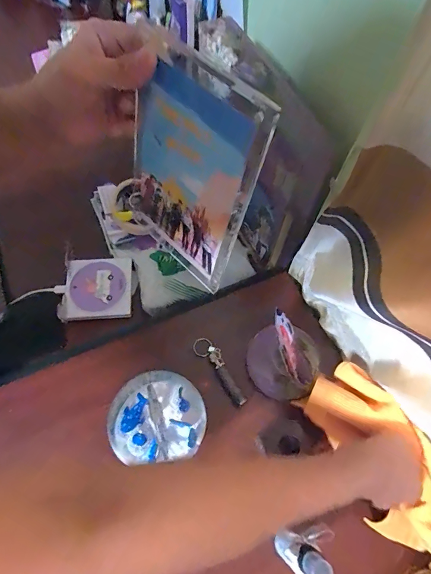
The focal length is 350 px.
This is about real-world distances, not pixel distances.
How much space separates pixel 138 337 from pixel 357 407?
283 mm

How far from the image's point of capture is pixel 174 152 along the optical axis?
269 mm

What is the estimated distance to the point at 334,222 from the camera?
1.223 ft

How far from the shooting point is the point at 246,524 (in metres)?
0.217

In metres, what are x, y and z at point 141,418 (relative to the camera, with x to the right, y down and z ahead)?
(-0.083, 0.149, 0.397)

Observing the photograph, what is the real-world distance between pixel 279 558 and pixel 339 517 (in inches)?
3.03

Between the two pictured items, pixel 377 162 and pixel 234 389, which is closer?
pixel 377 162

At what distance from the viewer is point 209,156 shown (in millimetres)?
247

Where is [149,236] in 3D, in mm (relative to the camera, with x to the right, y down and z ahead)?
(-108, -83, 575)

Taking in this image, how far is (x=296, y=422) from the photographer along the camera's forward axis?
0.424m

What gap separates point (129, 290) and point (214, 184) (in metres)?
0.339

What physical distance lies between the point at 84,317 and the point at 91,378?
109mm

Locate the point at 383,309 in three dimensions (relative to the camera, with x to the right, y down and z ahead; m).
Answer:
(0.150, 0.020, 0.316)

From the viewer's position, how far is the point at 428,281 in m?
0.277

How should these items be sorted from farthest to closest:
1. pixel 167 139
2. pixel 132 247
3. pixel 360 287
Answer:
1. pixel 132 247
2. pixel 360 287
3. pixel 167 139

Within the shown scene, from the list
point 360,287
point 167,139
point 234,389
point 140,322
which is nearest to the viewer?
point 167,139

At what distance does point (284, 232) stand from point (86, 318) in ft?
1.053

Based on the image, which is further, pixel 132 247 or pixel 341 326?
pixel 132 247

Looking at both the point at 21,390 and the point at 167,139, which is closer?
the point at 167,139

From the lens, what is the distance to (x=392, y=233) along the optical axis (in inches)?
12.43

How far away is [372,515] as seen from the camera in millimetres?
375

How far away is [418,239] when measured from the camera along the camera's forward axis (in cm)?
28.7

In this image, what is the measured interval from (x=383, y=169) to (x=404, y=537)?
376 millimetres
